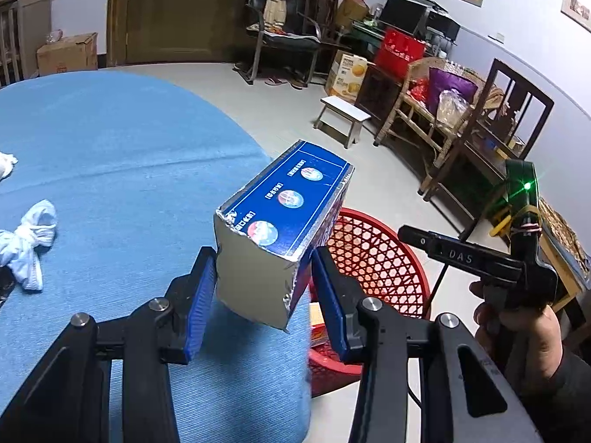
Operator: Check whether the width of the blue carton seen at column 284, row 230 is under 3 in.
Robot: yes
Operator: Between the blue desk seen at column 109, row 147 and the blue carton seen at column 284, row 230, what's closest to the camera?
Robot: the blue carton
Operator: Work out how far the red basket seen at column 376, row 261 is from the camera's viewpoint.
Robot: about 14.8 in
